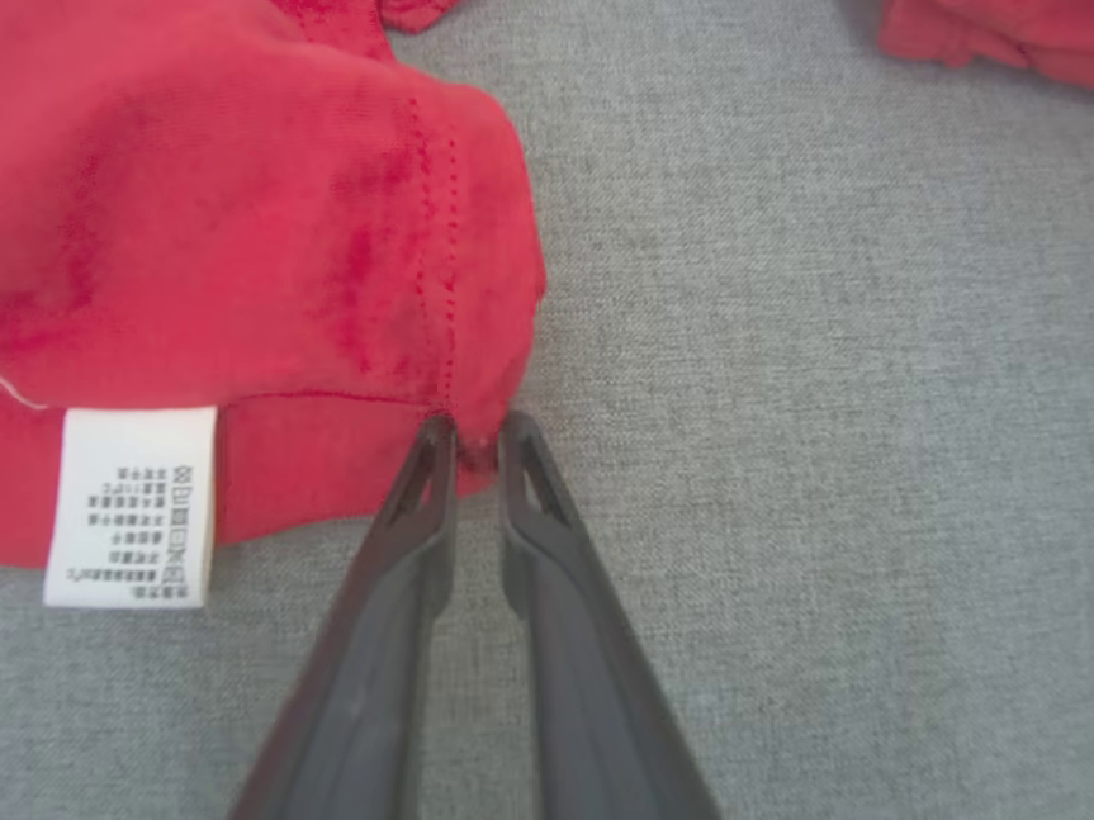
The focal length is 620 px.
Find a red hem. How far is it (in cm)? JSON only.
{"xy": [459, 290], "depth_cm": 10.1}
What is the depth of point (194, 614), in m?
0.111
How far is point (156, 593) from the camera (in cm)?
9.9
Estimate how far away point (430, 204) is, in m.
0.099
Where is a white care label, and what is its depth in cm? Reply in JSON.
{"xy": [131, 505], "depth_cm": 10.1}
